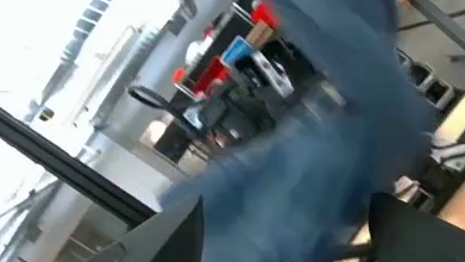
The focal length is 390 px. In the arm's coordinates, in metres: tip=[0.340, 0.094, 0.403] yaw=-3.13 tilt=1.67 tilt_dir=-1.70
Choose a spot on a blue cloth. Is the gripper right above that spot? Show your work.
Blue cloth: pixel (328, 153)
Spot straight below the gripper: (302, 220)
Offset right in the image ≈ 0.020 m
Offset up in the image ≈ 0.002 m
Image right, in the arm's axes = (cos(yaw), sin(yaw)) = (cos(-3.13), sin(-3.13)) = (-1.000, -0.012)
Image up, in the arm's axes = (-sin(yaw), cos(yaw)) = (0.012, -1.000)
Move = offset right × image right + offset up × image up = 0.020 × (-1.000, -0.012) + 0.002 × (0.012, -1.000) = (-0.020, -0.002) m
Target = tip + move = (0.340, 0.094) + (-0.020, -0.002) = (0.320, 0.092) m
Length of the move = √((-0.020)² + (-0.002)²) = 0.02010 m
Lined up (within 0.02 m)? 0.02010 ≥ 0.02, so no
